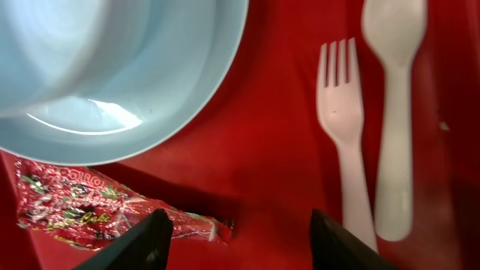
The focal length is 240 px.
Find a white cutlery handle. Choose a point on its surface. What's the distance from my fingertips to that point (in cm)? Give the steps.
Where the fingertips would meet: at (237, 222), depth: about 9.5 cm
White cutlery handle: at (394, 211), depth: about 14.1 cm
Ahead = object depth - fingertip depth = 14.1 - 9.5 = 4.6 cm
Right of the fingertips: about 9.1 cm
Down from the fingertips: about 1.0 cm
Straight-line distance = sqrt(ahead^2 + right^2 + down^2) = sqrt(4.6^2 + 9.1^2 + 1.0^2) = 10.2 cm
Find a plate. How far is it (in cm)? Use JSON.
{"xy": [94, 128], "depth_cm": 14.1}
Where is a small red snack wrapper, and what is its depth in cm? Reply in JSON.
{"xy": [77, 205], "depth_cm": 14.0}
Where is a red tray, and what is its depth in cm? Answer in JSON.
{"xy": [245, 167], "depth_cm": 14.8}
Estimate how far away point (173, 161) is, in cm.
14.8
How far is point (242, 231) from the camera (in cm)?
15.3
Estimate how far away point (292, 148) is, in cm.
14.5
